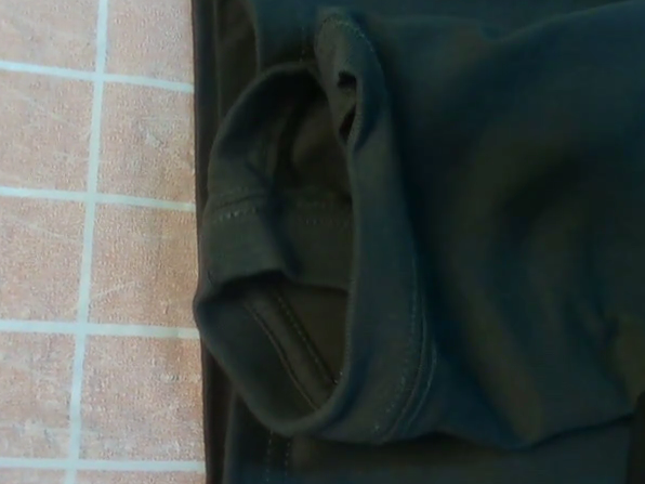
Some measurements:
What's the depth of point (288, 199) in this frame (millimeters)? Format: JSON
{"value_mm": 314}

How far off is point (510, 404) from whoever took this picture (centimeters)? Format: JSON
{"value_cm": 31.4}

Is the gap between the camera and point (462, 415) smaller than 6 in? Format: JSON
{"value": false}

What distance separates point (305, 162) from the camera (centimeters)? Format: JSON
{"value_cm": 31.9}

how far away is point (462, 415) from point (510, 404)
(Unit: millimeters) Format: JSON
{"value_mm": 18}

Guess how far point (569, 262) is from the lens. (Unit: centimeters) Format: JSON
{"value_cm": 33.0}

